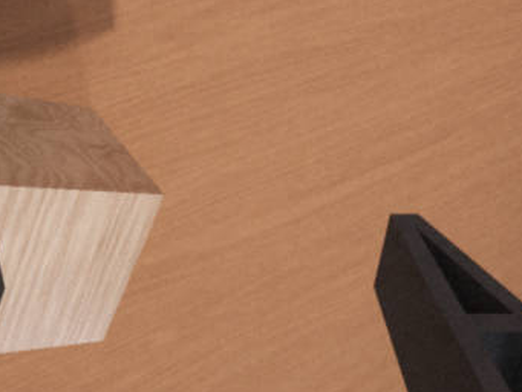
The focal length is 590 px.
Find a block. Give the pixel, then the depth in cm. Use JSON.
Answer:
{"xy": [35, 206], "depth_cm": 13.3}

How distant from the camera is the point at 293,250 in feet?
1.000

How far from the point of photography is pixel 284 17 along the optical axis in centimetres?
21.4

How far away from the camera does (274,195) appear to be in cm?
27.0

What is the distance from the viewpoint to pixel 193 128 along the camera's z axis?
0.717 ft

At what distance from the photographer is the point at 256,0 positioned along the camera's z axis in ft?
0.664

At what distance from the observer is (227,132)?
23.0cm

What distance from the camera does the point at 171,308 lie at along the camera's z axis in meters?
0.273
